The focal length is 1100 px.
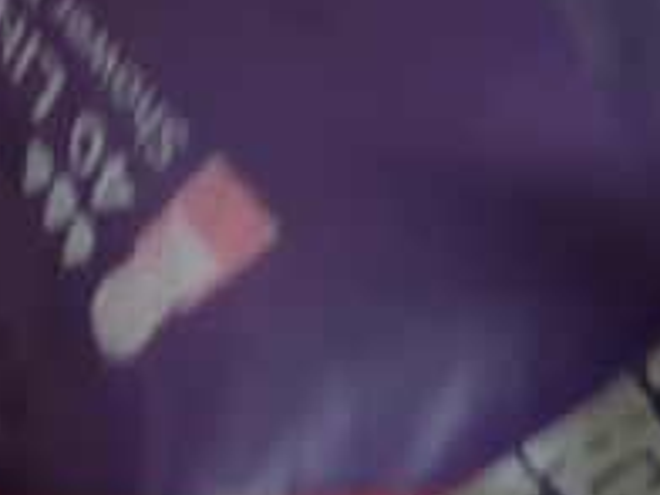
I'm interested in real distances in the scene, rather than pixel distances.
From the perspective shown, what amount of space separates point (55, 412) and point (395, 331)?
0.087 feet

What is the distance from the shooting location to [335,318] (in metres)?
0.08

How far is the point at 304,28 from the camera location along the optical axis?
0.07m

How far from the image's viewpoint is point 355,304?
80mm

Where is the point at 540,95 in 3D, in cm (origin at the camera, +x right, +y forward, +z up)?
(1.4, 7.6, 1.0)

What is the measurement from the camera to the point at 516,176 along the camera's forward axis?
7.8 centimetres

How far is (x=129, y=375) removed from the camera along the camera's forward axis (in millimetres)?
81

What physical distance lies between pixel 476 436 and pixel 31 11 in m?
0.04

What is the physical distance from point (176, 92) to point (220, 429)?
2.6 centimetres

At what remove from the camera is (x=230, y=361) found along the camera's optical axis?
0.08 metres

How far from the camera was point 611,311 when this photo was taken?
8.2 centimetres

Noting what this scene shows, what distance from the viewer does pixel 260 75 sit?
7.5 cm

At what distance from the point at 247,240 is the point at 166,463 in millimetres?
19

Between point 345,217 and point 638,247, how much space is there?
0.02 metres

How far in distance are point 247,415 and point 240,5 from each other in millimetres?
30

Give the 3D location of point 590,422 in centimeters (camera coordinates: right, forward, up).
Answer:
(2.7, 12.1, -1.9)

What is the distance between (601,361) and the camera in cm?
8.2

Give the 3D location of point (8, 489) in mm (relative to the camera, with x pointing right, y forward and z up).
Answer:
(-26, 85, -20)
